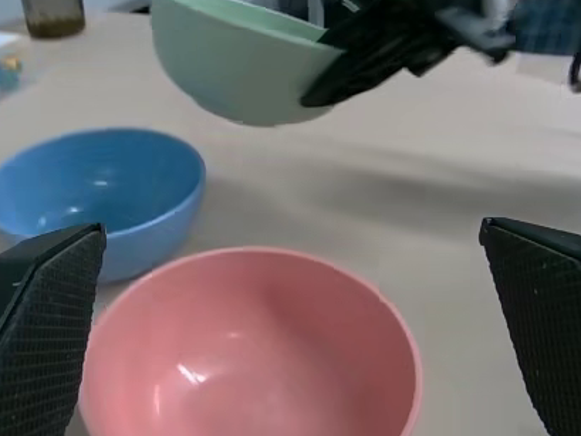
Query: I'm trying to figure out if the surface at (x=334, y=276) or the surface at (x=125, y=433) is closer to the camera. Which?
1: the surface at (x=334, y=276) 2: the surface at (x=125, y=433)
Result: 2
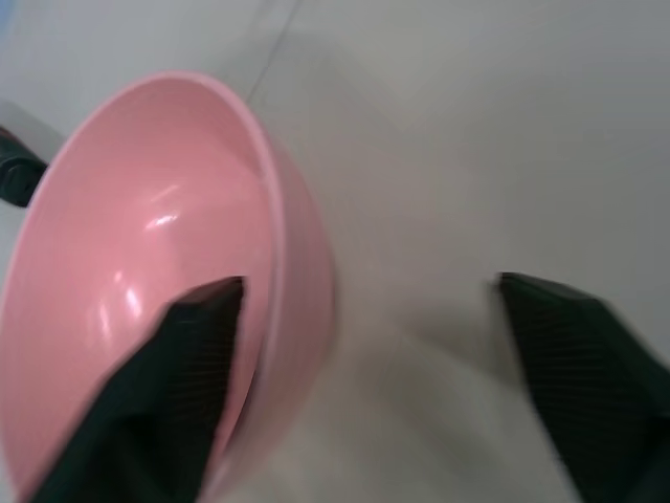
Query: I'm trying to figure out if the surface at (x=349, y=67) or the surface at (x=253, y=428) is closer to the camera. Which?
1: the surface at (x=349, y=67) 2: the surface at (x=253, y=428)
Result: 2
